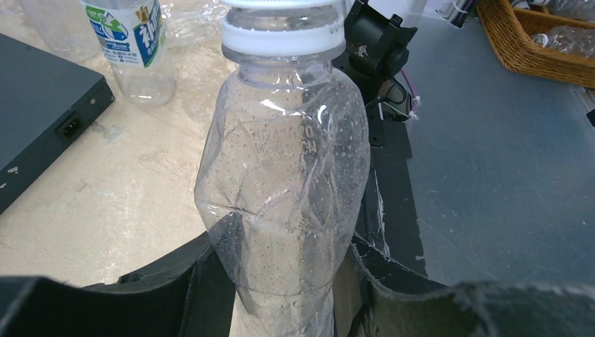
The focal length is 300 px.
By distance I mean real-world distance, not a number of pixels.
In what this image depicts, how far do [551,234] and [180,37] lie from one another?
0.62 meters

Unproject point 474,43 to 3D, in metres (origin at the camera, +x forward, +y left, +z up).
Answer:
(0.632, -0.365, 0.265)

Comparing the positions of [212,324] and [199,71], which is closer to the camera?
[212,324]

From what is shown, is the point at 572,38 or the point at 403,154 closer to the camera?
the point at 403,154

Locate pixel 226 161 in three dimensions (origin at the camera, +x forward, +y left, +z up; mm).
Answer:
(85, 21, 2)

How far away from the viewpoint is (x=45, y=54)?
14.62 inches

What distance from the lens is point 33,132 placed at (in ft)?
1.04

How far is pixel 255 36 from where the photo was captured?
0.07 meters

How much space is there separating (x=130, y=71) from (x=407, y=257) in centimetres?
40.1

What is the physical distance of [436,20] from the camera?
2.131ft

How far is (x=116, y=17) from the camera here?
0.977ft

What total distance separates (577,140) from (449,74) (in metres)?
0.25

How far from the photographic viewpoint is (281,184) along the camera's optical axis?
0.08m

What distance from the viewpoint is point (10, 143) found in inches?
12.11

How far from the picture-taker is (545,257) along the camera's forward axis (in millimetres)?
404

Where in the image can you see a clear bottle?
(281, 176)

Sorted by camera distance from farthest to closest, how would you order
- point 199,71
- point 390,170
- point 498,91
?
point 498,91
point 199,71
point 390,170

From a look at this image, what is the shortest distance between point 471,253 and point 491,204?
0.294ft
